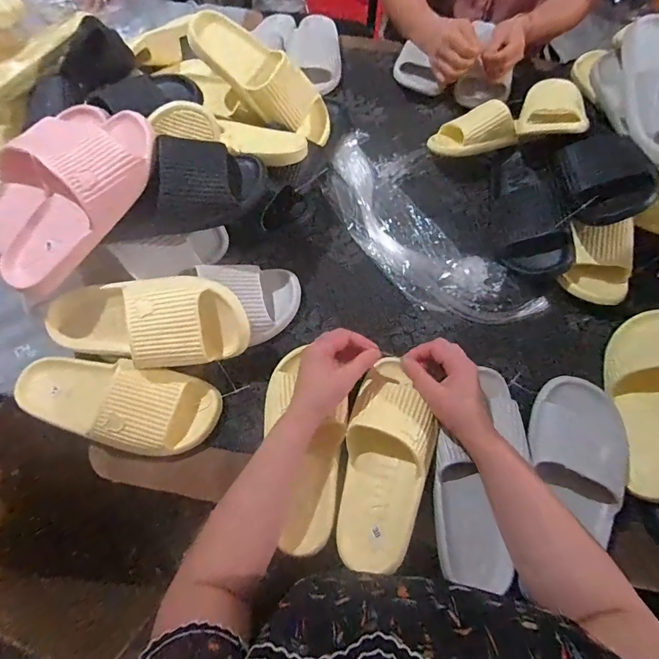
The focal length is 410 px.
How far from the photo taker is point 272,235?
621 millimetres

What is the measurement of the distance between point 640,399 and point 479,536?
26.9cm

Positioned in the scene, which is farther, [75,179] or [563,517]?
[75,179]

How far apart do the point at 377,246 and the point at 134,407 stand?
0.416m

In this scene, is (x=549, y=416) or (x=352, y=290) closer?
(x=549, y=416)

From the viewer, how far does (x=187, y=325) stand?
495mm

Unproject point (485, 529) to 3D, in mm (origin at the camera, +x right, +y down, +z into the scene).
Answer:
(174, 222, 454)

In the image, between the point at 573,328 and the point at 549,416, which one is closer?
the point at 549,416

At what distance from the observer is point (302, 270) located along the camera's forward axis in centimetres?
64.1

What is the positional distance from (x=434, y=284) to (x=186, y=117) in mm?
418

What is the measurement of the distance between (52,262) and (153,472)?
0.985ft

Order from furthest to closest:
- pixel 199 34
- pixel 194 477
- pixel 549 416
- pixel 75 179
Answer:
pixel 199 34 > pixel 194 477 > pixel 549 416 > pixel 75 179

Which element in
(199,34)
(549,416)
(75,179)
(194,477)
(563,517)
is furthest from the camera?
(199,34)

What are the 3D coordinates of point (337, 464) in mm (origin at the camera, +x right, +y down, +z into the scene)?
(10, 165, 498)

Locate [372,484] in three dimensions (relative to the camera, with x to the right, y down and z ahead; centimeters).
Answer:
(5.2, 18.6, 48.9)

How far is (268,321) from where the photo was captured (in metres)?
0.568

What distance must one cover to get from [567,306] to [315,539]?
50.1cm

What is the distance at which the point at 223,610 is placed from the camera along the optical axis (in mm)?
400

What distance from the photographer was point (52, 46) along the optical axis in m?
0.649

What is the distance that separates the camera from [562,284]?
24.06 inches

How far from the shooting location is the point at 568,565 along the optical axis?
39.3 cm

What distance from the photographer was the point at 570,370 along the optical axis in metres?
0.574

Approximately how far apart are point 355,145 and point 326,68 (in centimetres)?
20.7
